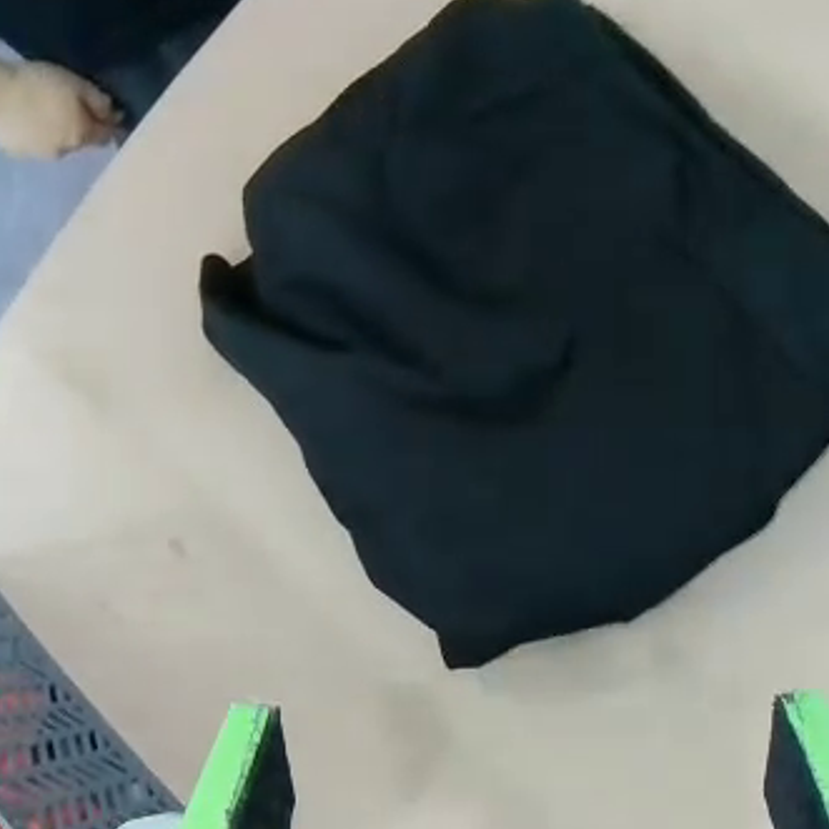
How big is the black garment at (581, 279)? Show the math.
True span ≈ 23.1 cm
Edges: (333, 512), (732, 140)
Span in pixels = √((732 - 333)² + (512 - 140)²) = 546 px
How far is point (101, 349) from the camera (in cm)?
46.8
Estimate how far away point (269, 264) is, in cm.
39.3
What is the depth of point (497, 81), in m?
0.375
